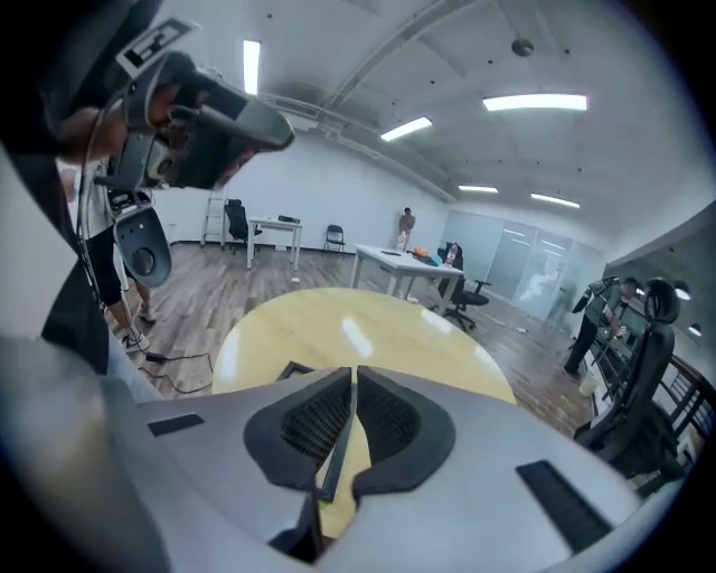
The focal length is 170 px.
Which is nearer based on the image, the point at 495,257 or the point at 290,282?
the point at 290,282

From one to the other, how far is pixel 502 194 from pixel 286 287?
666.1cm

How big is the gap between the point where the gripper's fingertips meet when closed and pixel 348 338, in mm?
252

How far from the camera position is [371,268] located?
13.161 ft

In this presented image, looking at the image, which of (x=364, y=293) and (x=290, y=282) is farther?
(x=290, y=282)

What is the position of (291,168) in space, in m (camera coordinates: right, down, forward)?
(-1.515, -2.753, 3.410)

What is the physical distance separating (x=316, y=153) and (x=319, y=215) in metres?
1.56

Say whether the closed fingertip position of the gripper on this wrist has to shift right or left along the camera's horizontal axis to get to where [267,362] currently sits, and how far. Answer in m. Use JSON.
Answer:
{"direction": "left", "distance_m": 0.136}

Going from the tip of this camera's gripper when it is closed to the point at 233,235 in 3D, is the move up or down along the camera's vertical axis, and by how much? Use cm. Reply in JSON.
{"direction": "up", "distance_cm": 107.4}

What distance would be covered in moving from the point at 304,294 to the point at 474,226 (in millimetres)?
6578

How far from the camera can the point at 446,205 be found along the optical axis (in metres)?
5.88

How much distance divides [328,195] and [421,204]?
129.54 inches

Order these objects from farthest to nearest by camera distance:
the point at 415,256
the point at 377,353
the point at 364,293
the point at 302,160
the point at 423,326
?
the point at 302,160 → the point at 415,256 → the point at 364,293 → the point at 423,326 → the point at 377,353

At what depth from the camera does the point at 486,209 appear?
15.159 feet

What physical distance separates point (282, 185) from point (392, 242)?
11.975 feet

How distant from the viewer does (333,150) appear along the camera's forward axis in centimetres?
361.9

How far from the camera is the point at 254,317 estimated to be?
1.106ft

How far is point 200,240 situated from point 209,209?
701mm

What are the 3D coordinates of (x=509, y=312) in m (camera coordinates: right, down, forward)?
(3.679, 0.672, 3.199)

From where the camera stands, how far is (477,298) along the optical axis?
189.9 centimetres

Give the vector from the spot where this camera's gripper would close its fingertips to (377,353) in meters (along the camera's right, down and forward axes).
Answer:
(0.051, 0.084, 0.216)

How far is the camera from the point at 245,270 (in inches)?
92.05

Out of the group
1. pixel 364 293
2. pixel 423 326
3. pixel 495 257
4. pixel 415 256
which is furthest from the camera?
pixel 495 257

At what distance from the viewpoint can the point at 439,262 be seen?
4.645 feet

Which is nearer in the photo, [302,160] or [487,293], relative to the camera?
[302,160]

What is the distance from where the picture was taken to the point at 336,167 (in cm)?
381.9

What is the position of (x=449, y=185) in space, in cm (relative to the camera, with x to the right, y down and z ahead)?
(327.7, -348.6, 499.2)
